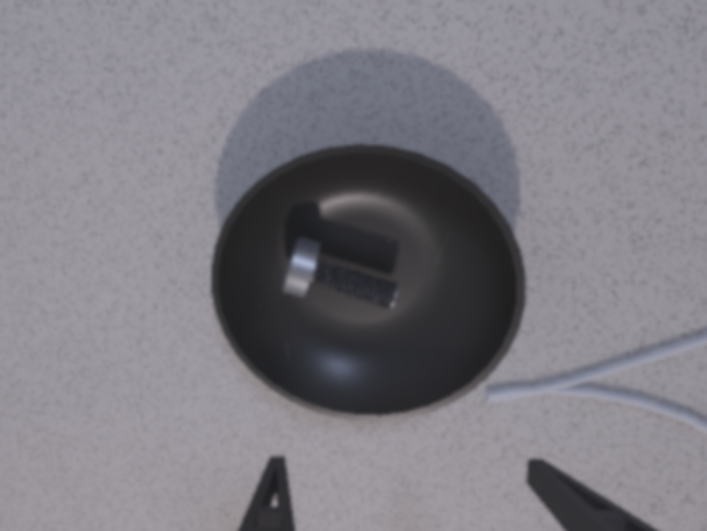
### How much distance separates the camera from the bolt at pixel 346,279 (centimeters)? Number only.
23

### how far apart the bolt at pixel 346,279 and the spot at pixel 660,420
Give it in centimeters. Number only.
14

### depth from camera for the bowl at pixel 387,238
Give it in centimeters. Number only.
23

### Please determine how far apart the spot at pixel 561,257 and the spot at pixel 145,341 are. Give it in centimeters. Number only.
18

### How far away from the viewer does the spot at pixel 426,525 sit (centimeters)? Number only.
30

